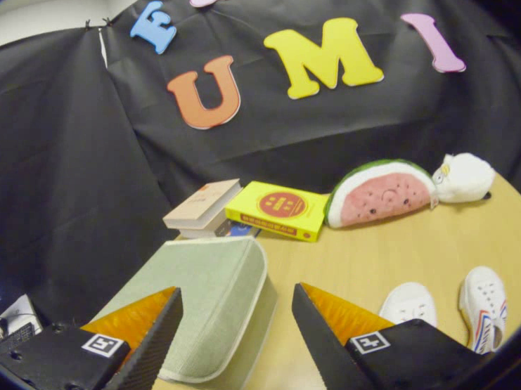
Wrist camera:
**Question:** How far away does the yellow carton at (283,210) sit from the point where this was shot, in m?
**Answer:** Approx. 0.573 metres.

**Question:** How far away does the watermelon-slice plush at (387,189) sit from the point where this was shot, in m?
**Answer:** Approx. 0.453 metres.

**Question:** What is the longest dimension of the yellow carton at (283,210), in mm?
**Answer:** Approx. 253 millimetres.

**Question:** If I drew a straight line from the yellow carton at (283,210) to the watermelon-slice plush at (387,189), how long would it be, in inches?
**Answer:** Approx. 10.7 inches.

